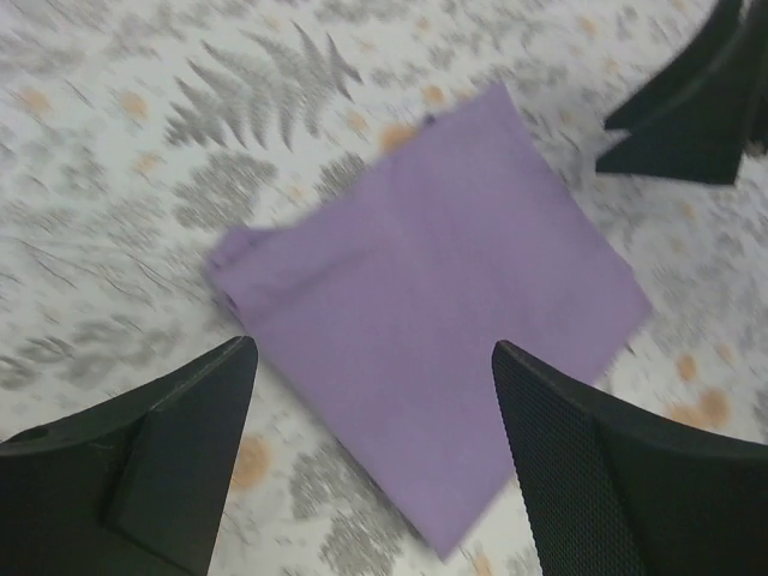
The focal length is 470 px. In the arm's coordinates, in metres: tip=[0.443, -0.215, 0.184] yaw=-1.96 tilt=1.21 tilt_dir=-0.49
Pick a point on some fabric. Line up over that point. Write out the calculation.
Fabric: at (460, 249)
Going straight down, the gripper lands at: (312, 395)
Offset right in the picture ~ 0.095 m
Offset up in the picture ~ 0.101 m
Picture right, in the arm's axes = (cos(yaw), sin(yaw)) = (cos(-1.96), sin(-1.96)) = (-0.379, -0.925)
Picture up, in the arm's axes = (-sin(yaw), cos(yaw)) = (0.925, -0.379)
Move = offset right * picture right + offset up * picture up = 0.095 * (-0.379, -0.925) + 0.101 * (0.925, -0.379) = (0.057, -0.126) m
Target = tip + move = (0.443, -0.215) + (0.057, -0.126) = (0.500, -0.341) m
Distance to move = sqrt(0.057**2 + (-0.126)**2) = 0.138 m
Lined up before moving (within 0.02 m)? 0.138 >= 0.02, so no
